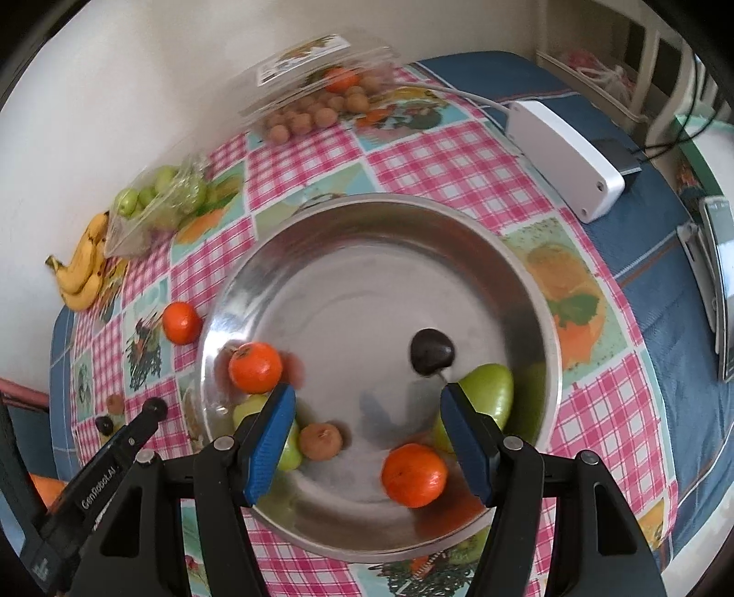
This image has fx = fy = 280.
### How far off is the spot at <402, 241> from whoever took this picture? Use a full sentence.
The scene depth at the spot at <402, 241> is 19.1 cm.

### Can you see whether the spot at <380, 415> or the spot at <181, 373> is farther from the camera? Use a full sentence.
Checking the spot at <380, 415> against the spot at <181, 373>, the farther from the camera turns out to be the spot at <181, 373>.

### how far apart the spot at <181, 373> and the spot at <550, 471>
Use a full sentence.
The spot at <181, 373> and the spot at <550, 471> sit about 28.0 cm from each other.

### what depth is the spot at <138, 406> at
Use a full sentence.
In this image, the depth of the spot at <138, 406> is roughly 23.0 cm.

